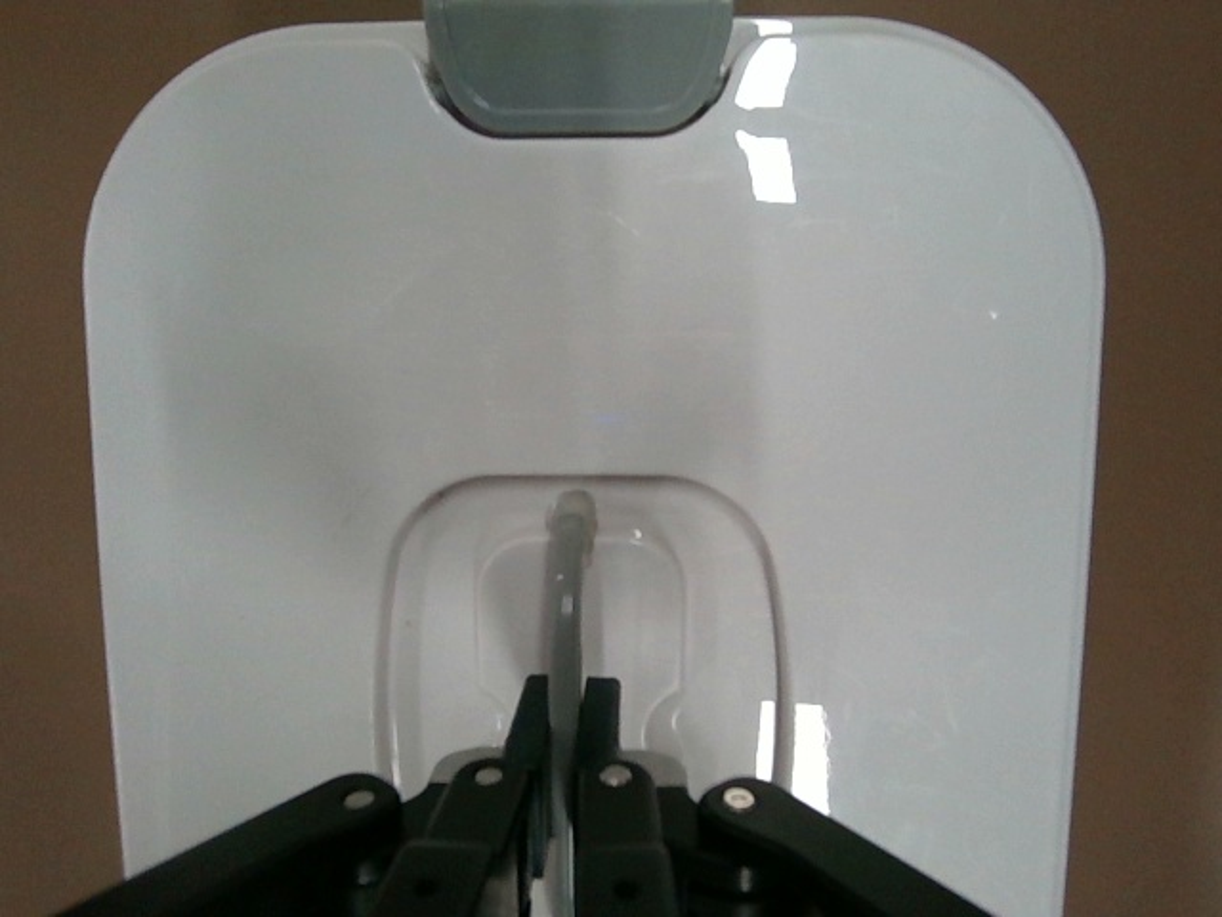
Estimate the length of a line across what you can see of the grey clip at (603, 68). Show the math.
Real span ~ 5.9 cm
Endpoints: (428, 68), (724, 68)
Span in pixels = 724 - 428 = 296 px
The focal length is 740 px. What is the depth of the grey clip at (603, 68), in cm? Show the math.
Distance from the camera = focal length * real span / span in pixels = 740 * 5.9 / 296 = 14.8 cm
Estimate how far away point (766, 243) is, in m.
0.154
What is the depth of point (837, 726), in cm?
16.7
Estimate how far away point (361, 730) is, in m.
0.174
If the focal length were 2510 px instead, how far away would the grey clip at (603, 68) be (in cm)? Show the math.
Distance from the camera = focal length * real span / span in pixels = 2510 * 5.9 / 296 = 50.0 cm
